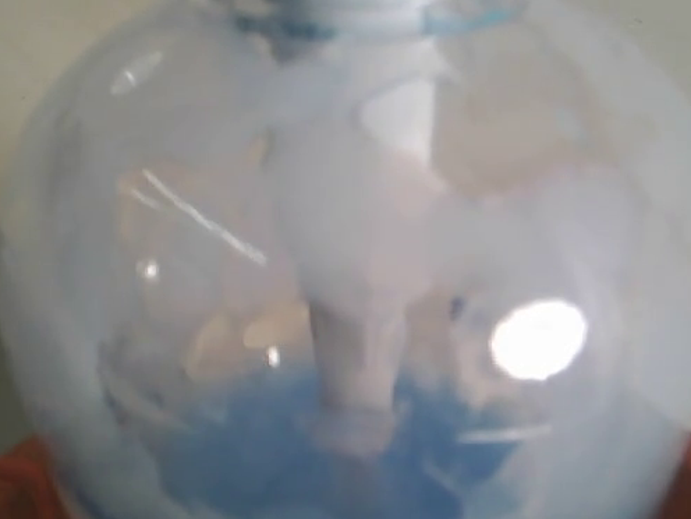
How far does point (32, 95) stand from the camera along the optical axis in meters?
0.39

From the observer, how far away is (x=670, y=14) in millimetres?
372

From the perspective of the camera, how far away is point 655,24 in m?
0.38

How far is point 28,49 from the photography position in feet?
1.35

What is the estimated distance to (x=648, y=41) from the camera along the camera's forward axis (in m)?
0.38

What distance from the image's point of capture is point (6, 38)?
1.341 ft

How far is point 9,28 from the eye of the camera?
16.38 inches

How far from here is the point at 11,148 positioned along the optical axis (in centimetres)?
35.2

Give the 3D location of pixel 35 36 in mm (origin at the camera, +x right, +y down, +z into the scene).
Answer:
(-188, -135, 423)

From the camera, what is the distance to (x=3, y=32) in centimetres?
41.1
